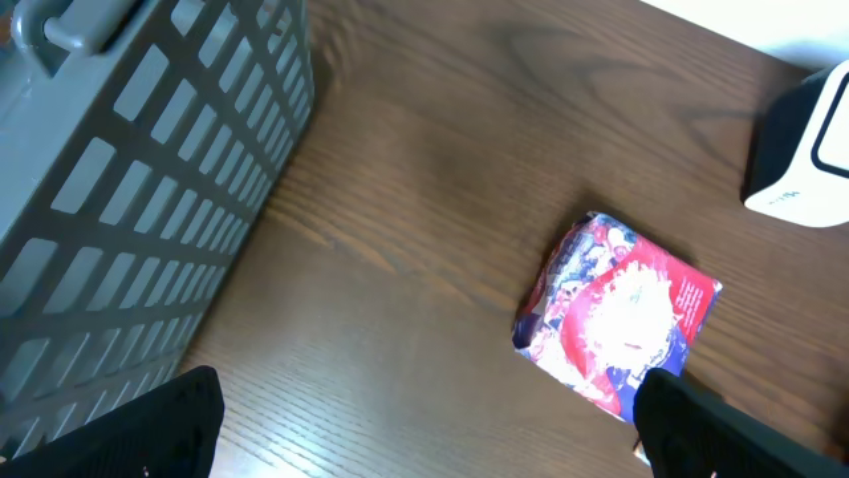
viewer distance to the red-purple packet ... 323 mm
the red-purple packet measured width ... 123 mm
